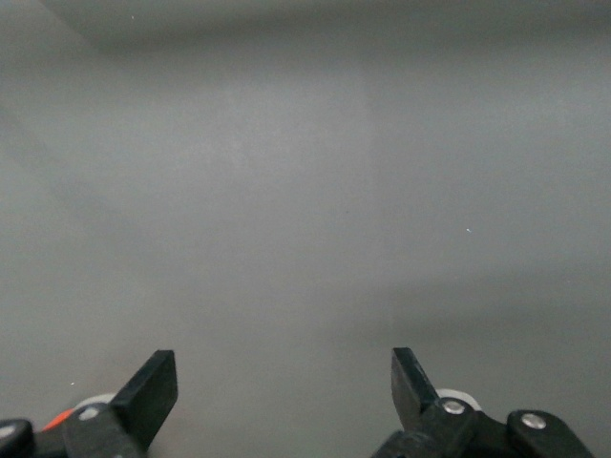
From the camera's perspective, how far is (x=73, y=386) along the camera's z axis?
25.75 inches

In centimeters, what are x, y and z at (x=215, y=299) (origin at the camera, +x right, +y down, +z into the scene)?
(-15.6, 11.0, 61.7)

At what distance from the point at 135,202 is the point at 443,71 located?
528 millimetres

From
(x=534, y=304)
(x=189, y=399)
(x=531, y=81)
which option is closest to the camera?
(x=531, y=81)

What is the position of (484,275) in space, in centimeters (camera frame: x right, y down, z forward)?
(27.9, 6.7, 58.4)

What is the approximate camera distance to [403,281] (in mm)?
593

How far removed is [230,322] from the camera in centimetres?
62.0

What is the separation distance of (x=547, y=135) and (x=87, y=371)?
85.4 centimetres

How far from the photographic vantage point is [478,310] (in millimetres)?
591

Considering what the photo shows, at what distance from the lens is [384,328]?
0.604 m

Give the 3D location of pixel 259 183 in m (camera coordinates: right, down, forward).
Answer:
(-0.078, -0.079, 0.589)

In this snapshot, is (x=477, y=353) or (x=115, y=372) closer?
(x=477, y=353)

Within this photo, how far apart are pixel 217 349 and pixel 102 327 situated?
8.06 inches

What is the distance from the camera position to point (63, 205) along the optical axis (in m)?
0.614

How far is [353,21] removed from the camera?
551 mm

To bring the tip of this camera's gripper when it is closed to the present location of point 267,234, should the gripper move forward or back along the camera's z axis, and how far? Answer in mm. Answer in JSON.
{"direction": "forward", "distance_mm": 433}

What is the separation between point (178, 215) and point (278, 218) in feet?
0.543

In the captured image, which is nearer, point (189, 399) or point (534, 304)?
point (534, 304)

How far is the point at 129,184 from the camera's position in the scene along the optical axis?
23.76 inches

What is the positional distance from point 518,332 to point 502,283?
0.085m

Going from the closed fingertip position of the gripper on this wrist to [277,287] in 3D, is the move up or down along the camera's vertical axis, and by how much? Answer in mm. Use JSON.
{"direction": "down", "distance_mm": 27}

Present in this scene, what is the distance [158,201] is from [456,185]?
47.5 cm

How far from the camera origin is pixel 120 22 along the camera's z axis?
573 millimetres

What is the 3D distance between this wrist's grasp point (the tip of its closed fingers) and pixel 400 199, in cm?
45.6

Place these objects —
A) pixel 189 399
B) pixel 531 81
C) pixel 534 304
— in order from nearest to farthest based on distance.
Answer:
pixel 531 81
pixel 534 304
pixel 189 399

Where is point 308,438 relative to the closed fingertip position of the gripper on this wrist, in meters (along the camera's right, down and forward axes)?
(0.011, 0.293, 0.472)

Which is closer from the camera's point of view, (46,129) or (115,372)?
(46,129)
